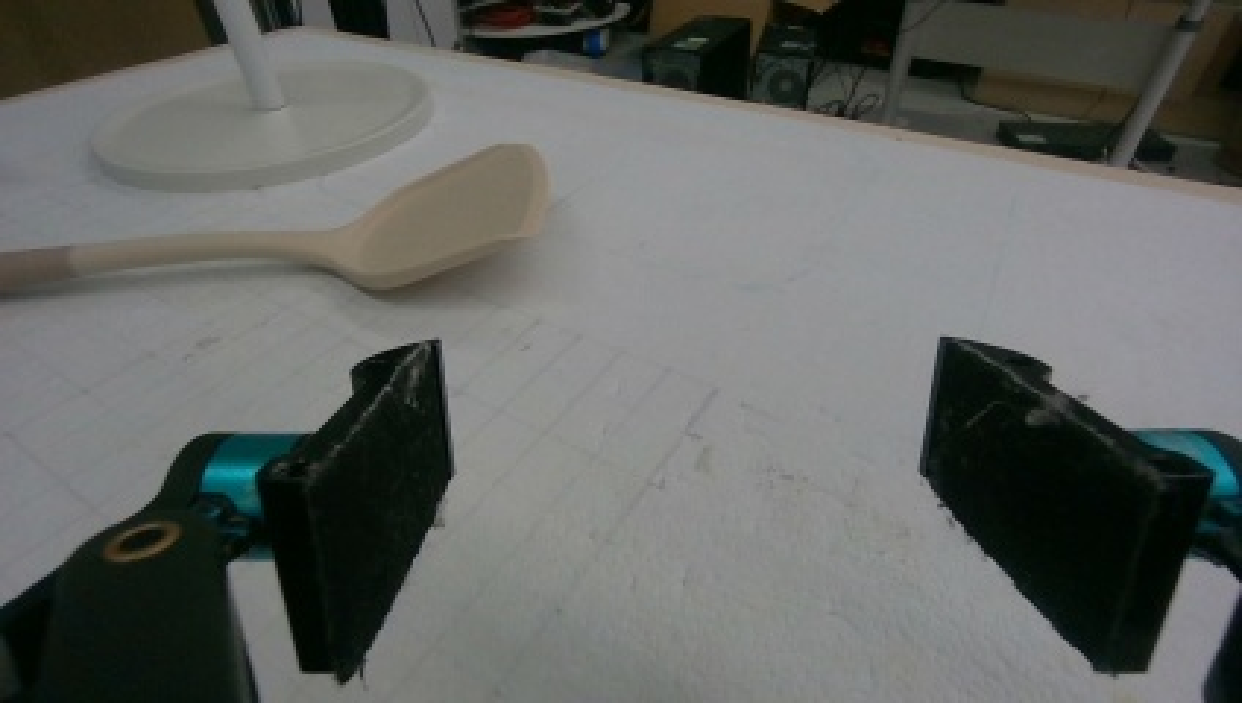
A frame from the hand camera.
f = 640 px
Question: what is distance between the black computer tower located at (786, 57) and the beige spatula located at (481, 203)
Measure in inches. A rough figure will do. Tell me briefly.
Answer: Around 62 inches, point to point.

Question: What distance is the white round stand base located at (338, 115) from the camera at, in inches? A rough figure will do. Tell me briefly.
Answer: Approximately 16 inches.

